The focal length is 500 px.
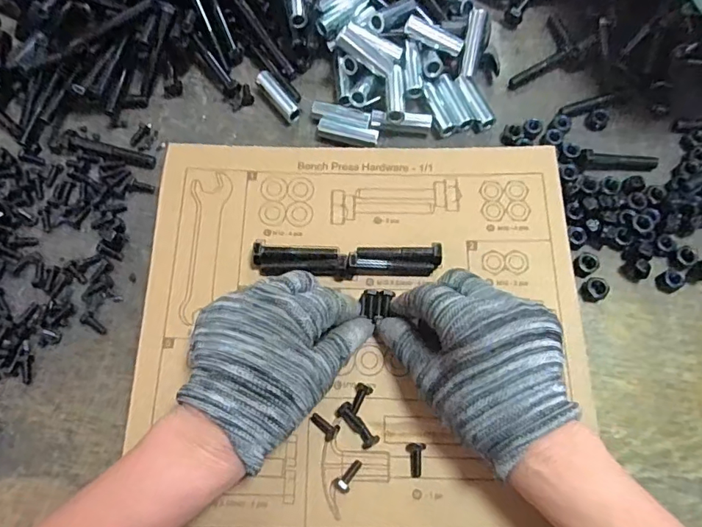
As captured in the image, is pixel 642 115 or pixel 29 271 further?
pixel 642 115

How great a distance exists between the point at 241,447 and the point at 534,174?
288mm

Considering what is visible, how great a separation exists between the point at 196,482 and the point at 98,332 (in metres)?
0.169

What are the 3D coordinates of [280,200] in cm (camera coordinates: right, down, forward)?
(-5.4, -4.8, 38.0)

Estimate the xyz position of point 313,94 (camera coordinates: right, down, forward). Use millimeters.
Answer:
(-33, -148, 441)

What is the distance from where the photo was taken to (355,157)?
396 millimetres

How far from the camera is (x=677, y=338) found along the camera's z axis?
14.44 inches

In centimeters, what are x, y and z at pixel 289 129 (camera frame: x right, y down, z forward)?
(-5.3, -11.4, 42.8)

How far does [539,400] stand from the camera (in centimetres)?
27.1

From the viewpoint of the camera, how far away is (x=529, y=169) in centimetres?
38.9

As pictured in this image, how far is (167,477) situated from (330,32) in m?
0.364

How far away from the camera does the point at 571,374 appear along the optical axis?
13.16 inches

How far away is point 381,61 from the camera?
0.423 metres

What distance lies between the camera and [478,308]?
0.902 feet

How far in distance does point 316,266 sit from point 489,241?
12.9 cm

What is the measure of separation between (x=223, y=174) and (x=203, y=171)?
0.016m

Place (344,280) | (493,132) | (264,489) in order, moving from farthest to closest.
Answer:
(493,132)
(344,280)
(264,489)

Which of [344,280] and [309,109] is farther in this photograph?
[309,109]

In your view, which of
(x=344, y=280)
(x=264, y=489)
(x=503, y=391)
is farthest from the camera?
(x=344, y=280)

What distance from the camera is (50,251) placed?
386 millimetres

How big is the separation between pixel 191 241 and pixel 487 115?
261 millimetres

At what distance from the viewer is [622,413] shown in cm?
34.9

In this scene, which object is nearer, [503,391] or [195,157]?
[503,391]
